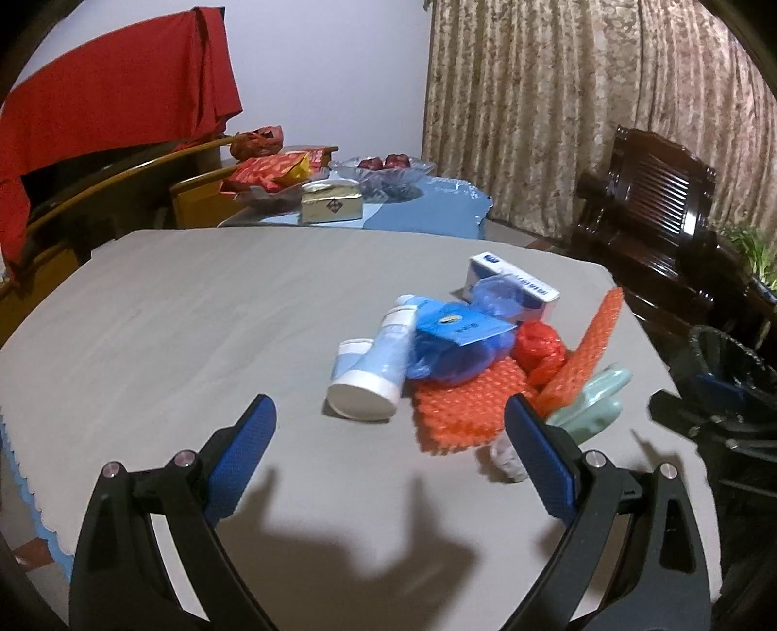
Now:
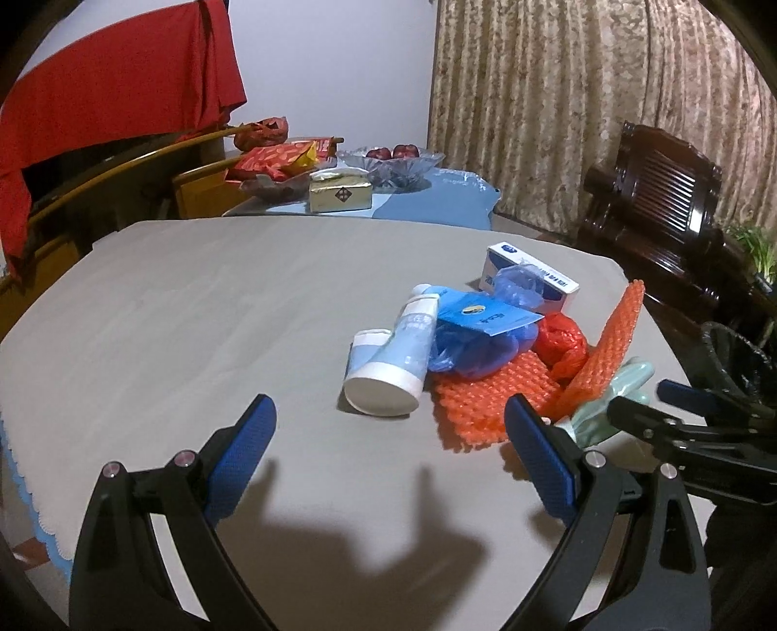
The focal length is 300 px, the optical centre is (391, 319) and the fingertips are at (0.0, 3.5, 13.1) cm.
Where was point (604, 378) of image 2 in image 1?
[575, 385]
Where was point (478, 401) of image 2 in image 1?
[453, 406]
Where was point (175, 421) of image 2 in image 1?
[174, 421]
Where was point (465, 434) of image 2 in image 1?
[440, 437]
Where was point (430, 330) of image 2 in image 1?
[406, 339]
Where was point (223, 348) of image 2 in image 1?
[218, 353]
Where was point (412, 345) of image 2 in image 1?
[389, 354]
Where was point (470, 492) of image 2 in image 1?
[458, 496]
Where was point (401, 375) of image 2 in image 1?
[379, 382]
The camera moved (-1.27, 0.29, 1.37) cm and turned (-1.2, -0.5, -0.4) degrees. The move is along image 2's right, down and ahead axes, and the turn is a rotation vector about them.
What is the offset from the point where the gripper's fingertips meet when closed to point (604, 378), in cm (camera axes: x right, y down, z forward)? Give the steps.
In image 1: (575, 385)
Lens distortion: too large to triangulate
Estimated depth ≈ 14.6 cm
Right of the camera ≈ 13.0 cm
Down from the camera ≈ 3.6 cm
Offset = (right, down, depth) − fingertips = (13.0, 3.6, 14.6) − (0.0, 3.5, 13.1) = (13.0, 0.1, 1.5) cm
If I closed now, would that point be between the fingertips? no
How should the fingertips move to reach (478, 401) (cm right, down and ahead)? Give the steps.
In image 1: (453, 406)
Lens distortion: too large to triangulate
Estimated depth ≈ 18.7 cm
Right of the camera ≈ 5.7 cm
Down from the camera ≈ 5.5 cm
Offset = (right, down, depth) − fingertips = (5.7, 5.5, 18.7) − (0.0, 3.5, 13.1) = (5.7, 2.0, 5.6) cm
If I closed now, would that point be between the fingertips? no
